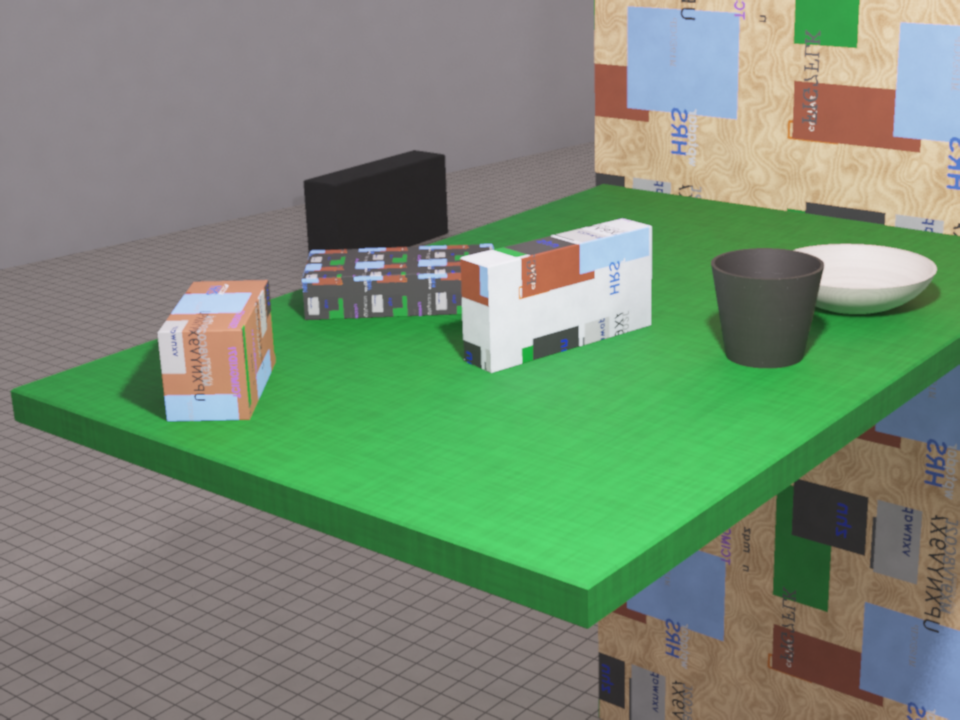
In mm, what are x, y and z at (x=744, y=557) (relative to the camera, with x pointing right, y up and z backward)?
(328, -245, -1867)

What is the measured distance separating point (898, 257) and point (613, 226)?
29.1 cm

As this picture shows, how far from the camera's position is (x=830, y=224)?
1629 mm

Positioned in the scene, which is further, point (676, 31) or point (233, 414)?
point (676, 31)

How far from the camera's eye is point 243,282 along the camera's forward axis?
1.239 meters

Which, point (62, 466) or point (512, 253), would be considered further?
point (62, 466)

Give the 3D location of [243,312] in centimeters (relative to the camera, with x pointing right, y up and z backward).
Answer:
(-18.3, 3.7, -116.3)

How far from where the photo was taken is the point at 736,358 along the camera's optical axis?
1227mm

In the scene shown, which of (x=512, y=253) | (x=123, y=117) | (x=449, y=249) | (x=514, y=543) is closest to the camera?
(x=514, y=543)

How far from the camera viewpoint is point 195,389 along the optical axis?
1.140m

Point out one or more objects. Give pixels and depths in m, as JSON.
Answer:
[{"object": "cup", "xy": [766, 305], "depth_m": 1.189}]

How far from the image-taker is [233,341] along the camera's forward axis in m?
1.127

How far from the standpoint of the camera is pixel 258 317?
1193 mm

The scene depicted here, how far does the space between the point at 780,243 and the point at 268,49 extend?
11.377ft

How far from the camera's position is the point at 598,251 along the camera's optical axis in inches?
49.87

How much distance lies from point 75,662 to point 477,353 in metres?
1.307

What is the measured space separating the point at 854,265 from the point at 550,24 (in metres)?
4.264

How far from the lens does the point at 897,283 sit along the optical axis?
1.384 m
